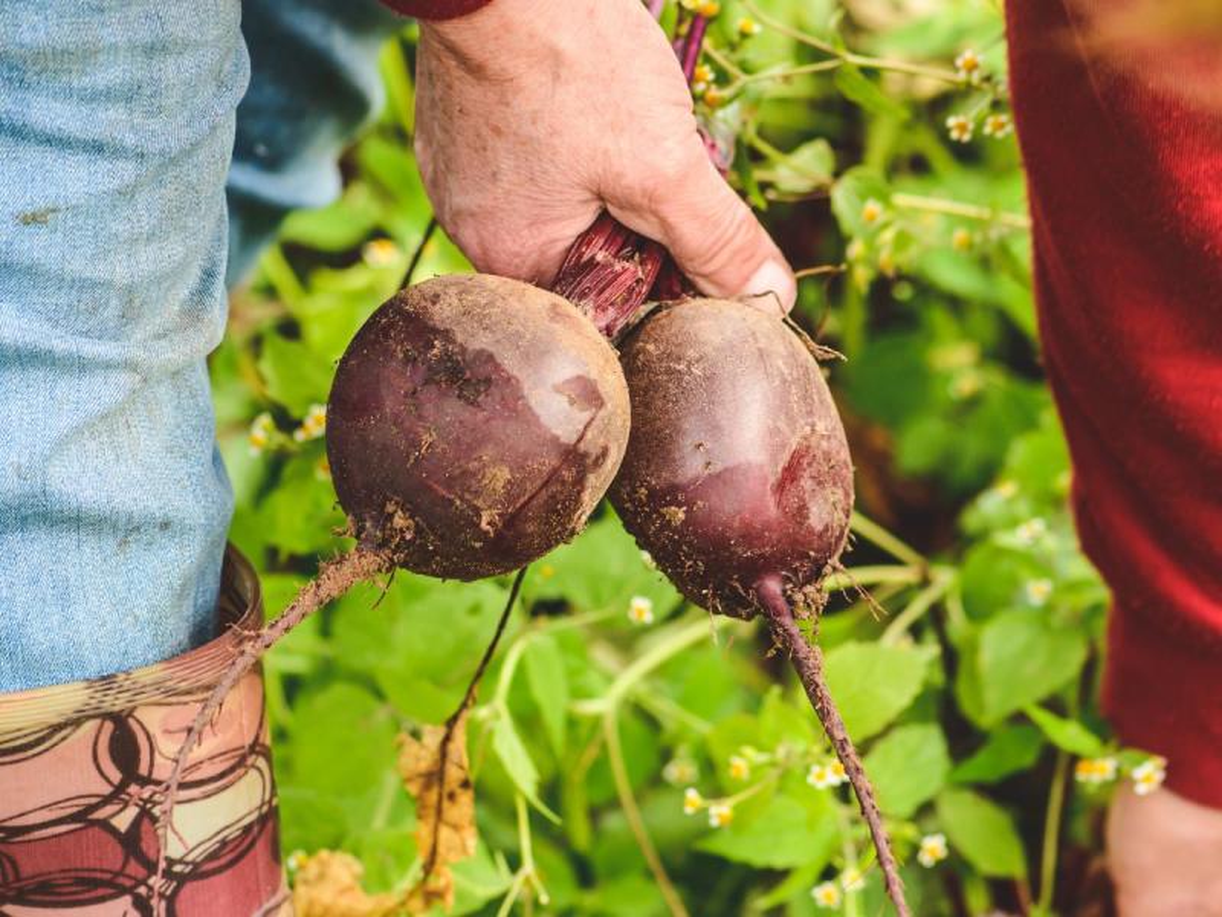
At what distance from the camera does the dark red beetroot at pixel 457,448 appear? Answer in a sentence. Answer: From the lens, the dark red beetroot at pixel 457,448 is about 21.4 inches away.
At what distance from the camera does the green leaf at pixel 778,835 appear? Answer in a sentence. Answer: From the lens, the green leaf at pixel 778,835 is about 26.4 inches away.
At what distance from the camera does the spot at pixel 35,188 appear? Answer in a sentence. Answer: From the lens, the spot at pixel 35,188 is about 20.5 inches away.
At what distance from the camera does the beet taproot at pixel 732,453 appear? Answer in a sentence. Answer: From the lens, the beet taproot at pixel 732,453 is about 22.6 inches away.
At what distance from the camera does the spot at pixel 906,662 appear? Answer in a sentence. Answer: From the lens, the spot at pixel 906,662 is about 26.2 inches away.
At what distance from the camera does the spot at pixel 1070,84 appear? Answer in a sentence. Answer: From the lens, the spot at pixel 1070,84 is about 22.9 inches away.
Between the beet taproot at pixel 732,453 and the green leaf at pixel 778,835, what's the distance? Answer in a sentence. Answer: The distance from the beet taproot at pixel 732,453 to the green leaf at pixel 778,835 is 6.5 inches.
